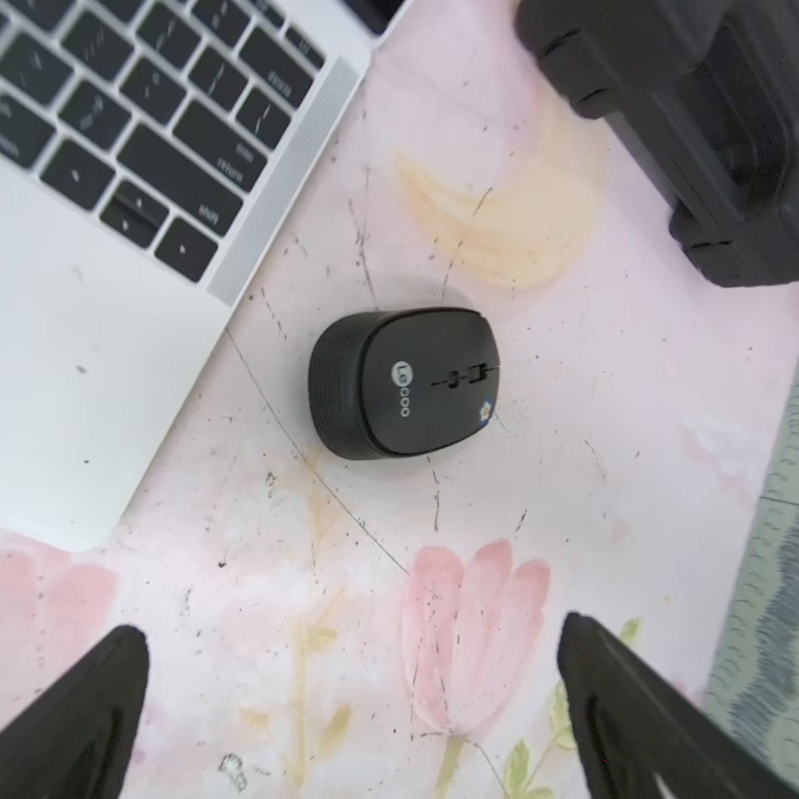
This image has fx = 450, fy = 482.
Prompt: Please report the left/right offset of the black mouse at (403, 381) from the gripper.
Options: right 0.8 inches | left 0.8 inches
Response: right 0.8 inches

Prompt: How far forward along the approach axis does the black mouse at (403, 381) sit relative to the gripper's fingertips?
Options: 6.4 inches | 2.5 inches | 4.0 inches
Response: 4.0 inches

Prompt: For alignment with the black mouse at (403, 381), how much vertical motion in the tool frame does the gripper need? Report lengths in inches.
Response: up 0.3 inches

